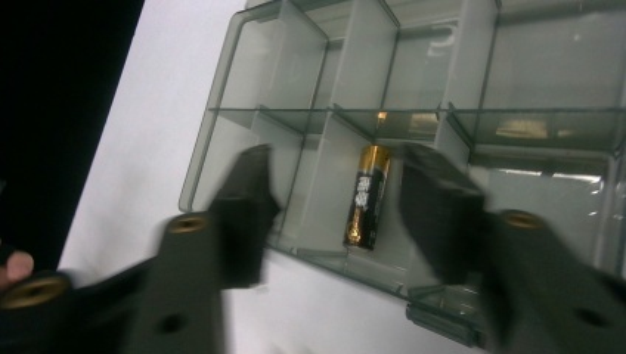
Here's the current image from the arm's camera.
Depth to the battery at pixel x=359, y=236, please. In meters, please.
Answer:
That's 0.15 m.
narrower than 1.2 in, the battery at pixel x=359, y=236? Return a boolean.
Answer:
true
